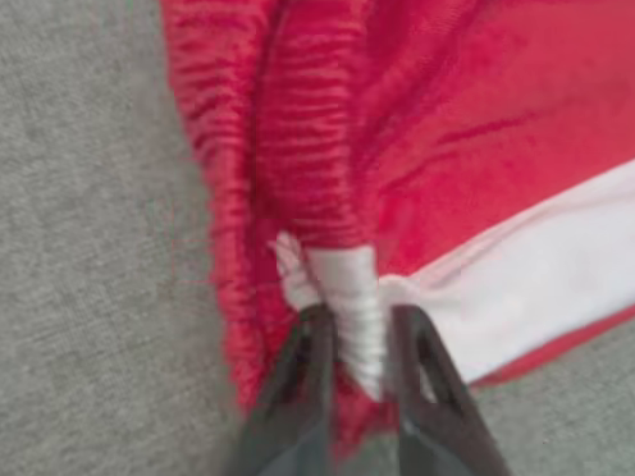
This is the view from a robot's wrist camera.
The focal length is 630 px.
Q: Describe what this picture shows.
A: A dark two-fingered gripper is at the gathered edge of a red piece of cloth with a white stripe, which lies on a grey textured surface.
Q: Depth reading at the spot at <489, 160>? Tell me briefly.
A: 11.9 cm, roughly.
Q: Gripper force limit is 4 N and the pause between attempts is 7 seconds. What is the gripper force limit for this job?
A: 4 N
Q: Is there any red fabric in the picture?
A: Yes, there is.
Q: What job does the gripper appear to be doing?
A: Grasping or handling cloth, perhaps to fold it
